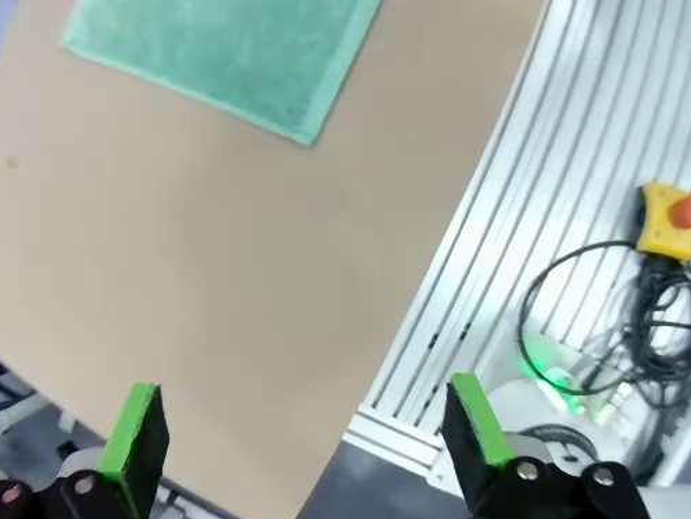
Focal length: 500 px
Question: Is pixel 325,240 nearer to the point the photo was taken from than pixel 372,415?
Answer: yes

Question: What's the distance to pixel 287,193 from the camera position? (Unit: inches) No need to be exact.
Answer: 19

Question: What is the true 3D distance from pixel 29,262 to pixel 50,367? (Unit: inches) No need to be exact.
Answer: 5

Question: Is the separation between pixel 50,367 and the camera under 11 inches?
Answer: no

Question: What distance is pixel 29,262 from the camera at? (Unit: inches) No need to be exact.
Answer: 21

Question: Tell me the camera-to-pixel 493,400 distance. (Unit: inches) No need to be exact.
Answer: 23

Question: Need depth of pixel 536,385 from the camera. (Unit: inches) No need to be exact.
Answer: 22

